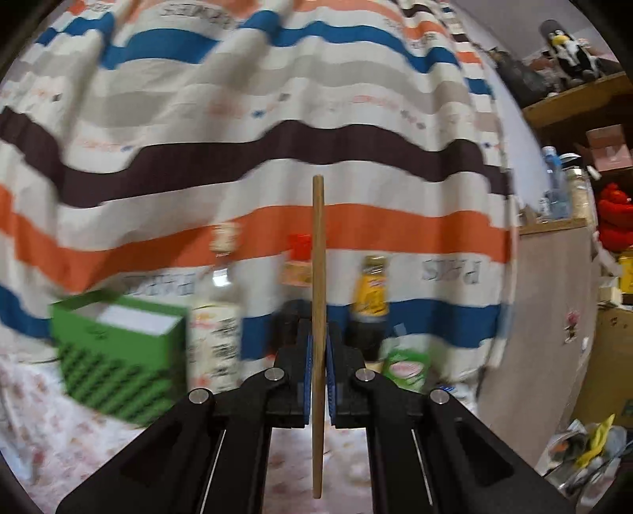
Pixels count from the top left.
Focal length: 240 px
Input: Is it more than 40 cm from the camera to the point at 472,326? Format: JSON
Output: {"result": false}
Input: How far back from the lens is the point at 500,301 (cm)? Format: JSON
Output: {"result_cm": 34.6}
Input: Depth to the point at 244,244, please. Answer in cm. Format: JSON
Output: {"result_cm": 30.6}
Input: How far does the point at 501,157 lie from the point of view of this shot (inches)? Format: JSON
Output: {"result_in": 13.8}
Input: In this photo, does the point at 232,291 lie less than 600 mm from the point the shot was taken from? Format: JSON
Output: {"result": true}
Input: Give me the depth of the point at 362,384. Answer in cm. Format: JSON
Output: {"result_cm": 7.0}
